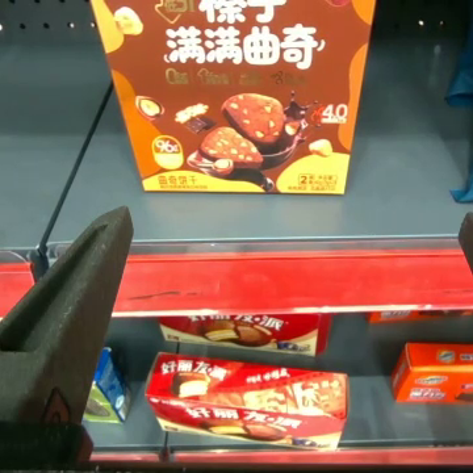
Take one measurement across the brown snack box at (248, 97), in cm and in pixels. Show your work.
Real size ≈ 13.1 cm
Endpoints: (118, 97), (359, 97)
Apparent size = 359 - 118 = 241 px
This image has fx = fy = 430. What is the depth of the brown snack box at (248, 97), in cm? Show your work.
Distance = focal length · real size / apparent size = 430 · 13.1 / 241 = 23.4 cm
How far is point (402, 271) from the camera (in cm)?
25.9
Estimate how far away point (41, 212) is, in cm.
28.7
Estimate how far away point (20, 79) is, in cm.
39.1
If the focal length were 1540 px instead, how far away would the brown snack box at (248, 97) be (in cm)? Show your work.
Distance = focal length · real size / apparent size = 1540 · 13.1 / 241 = 83.7 cm
